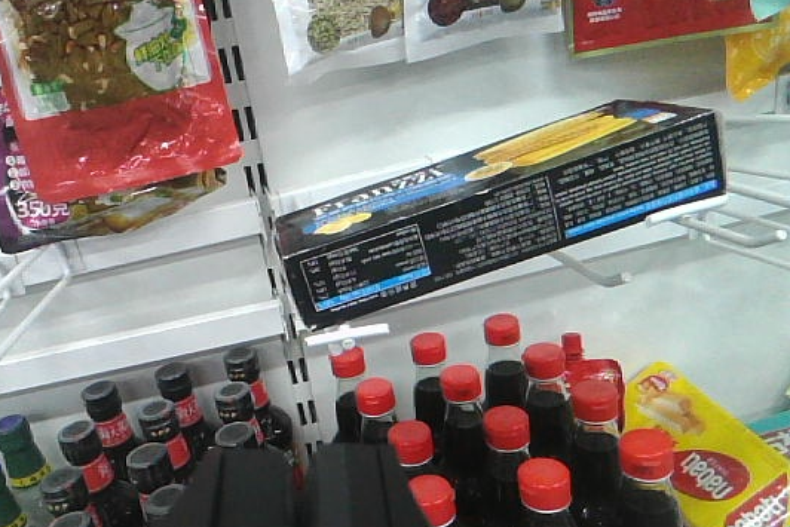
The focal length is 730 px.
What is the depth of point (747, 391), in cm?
80.8
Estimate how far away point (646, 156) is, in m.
0.32
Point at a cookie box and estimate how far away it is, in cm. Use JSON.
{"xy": [508, 196], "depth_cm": 31.7}
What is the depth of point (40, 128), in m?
0.50
